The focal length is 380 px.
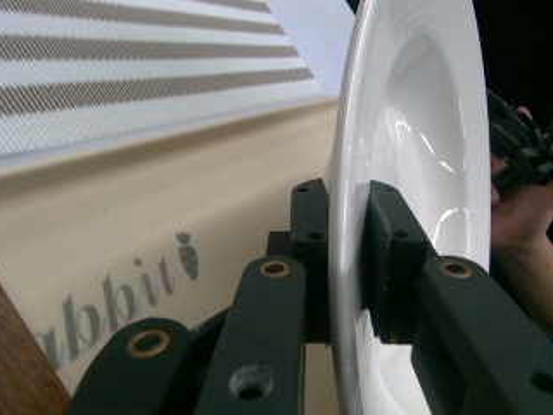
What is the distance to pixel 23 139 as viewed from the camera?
0.449 ft

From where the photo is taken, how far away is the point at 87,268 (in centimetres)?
12.9

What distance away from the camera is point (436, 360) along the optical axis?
0.070 metres

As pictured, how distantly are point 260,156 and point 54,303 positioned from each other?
0.131m

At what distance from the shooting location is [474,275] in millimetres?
69

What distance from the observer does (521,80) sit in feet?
3.278

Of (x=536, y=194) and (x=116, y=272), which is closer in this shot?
(x=116, y=272)

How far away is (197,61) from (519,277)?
46.6cm

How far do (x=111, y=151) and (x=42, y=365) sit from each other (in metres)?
0.075

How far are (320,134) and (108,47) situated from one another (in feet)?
0.507

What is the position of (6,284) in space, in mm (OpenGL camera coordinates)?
(-77, -22, -112)

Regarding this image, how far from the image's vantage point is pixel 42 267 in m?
0.120

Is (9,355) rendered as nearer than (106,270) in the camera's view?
Yes

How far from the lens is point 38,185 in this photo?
0.415ft

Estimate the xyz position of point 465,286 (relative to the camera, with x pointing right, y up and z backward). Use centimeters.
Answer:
(3.5, -1.4, -6.6)

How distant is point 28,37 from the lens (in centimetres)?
15.6

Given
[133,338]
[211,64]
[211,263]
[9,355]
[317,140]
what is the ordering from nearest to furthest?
[133,338] → [9,355] → [211,263] → [211,64] → [317,140]
